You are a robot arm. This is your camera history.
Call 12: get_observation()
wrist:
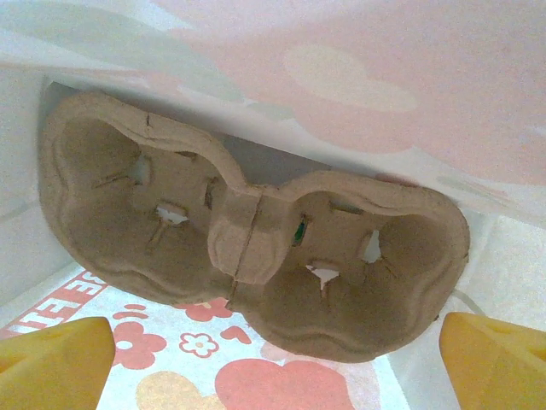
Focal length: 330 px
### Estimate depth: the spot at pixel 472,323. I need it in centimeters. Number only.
8.2

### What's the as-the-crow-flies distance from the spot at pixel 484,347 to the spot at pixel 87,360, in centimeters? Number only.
9.6

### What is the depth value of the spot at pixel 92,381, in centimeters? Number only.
8.5

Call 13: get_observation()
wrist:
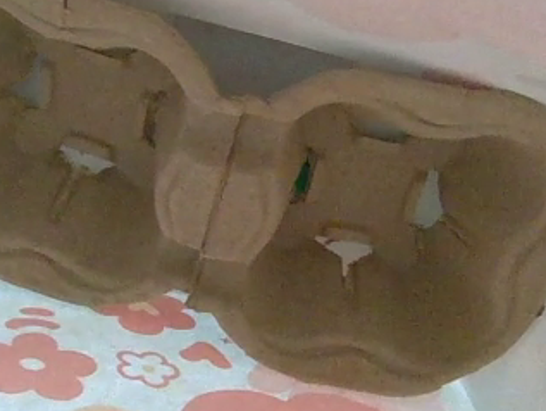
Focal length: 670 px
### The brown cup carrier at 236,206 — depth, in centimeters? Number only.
20.0

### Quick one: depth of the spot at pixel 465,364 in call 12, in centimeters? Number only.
8.4

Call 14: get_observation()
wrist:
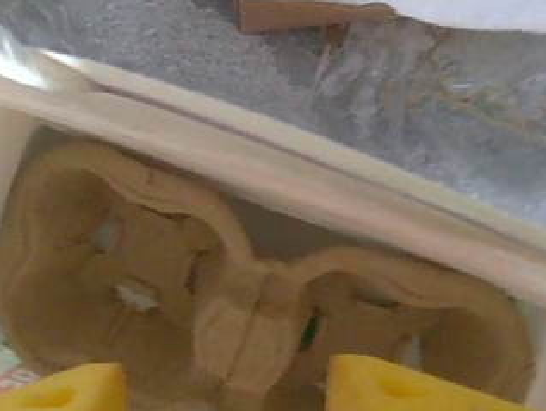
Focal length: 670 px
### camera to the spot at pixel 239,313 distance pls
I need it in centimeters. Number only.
26.3

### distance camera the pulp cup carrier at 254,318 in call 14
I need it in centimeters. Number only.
26.5

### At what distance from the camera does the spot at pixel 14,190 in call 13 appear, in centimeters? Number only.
24.1

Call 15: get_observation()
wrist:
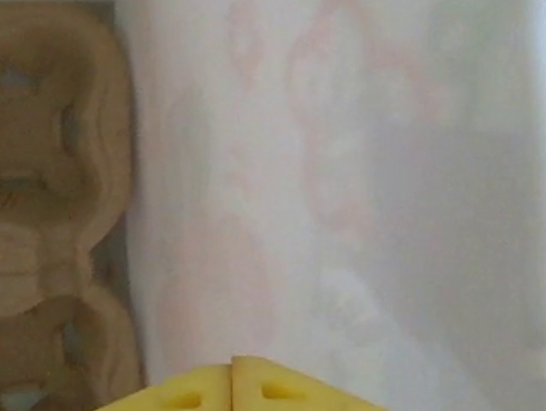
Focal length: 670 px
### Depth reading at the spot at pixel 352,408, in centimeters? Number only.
7.8

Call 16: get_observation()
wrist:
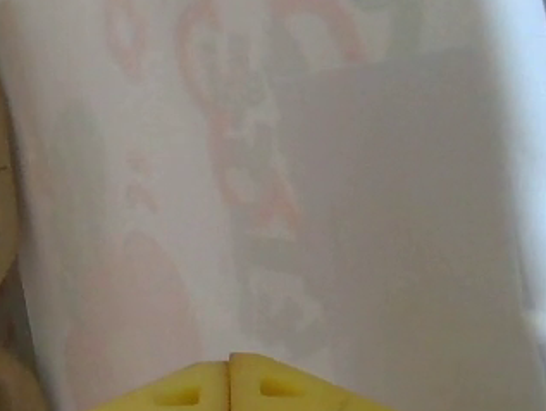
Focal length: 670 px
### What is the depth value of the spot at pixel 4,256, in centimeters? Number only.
23.3

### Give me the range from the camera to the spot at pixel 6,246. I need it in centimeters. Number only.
23.4

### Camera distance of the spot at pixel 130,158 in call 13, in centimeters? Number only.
24.8

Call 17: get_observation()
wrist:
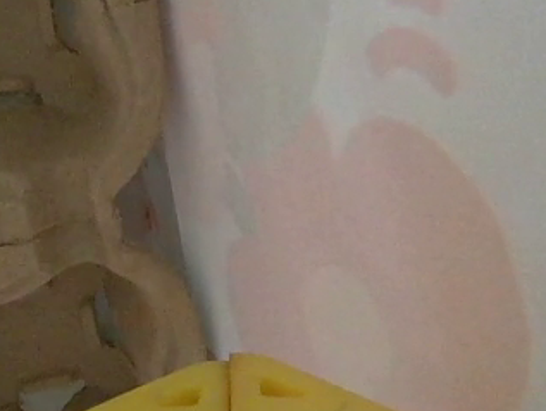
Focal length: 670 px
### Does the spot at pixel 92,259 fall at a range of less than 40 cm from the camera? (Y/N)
Y

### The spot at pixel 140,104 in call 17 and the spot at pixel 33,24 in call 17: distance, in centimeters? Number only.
6.6

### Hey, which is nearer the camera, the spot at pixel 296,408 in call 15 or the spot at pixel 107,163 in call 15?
spot at pixel 296,408 in call 15

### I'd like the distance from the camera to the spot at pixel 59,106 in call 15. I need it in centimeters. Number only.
28.7

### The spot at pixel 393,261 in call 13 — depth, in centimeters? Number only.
26.2

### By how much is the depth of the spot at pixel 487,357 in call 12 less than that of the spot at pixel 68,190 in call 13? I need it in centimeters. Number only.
17.3

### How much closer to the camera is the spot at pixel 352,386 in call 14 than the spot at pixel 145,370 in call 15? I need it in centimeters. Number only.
20.8

